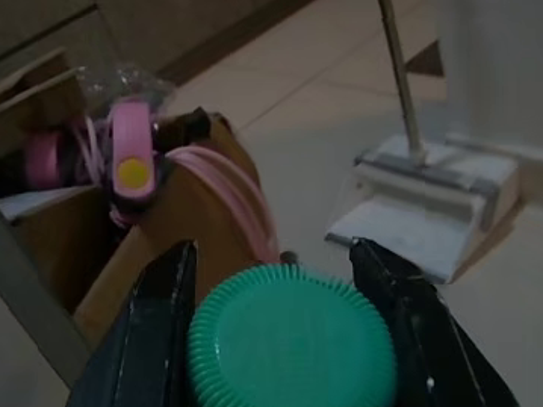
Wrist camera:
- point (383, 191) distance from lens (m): 0.944
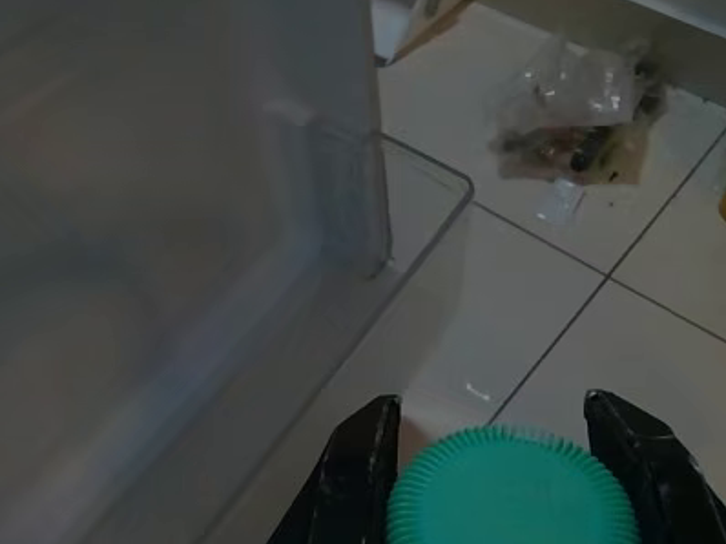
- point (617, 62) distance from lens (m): 0.851
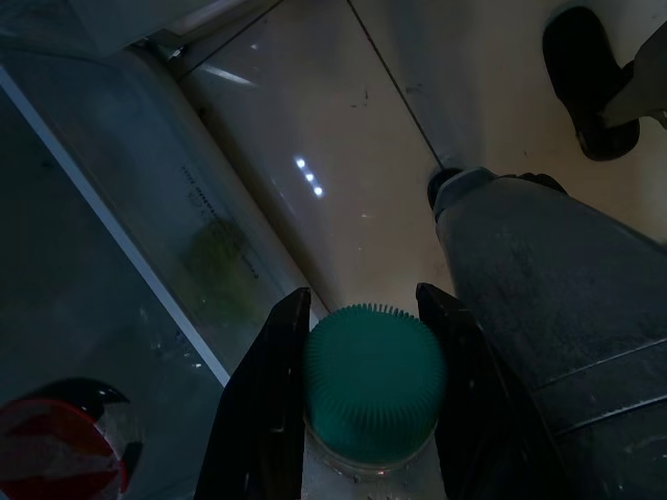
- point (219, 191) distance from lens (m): 0.601
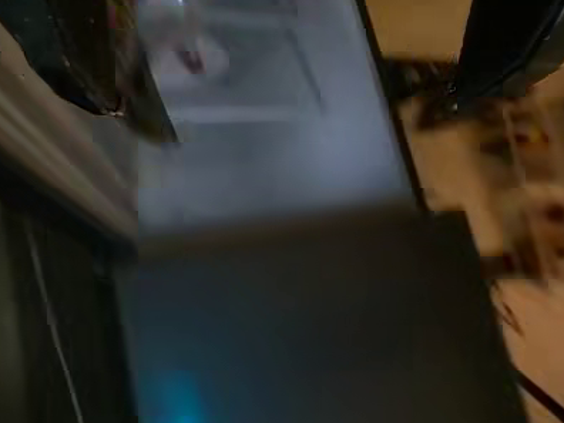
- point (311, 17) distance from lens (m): 0.937
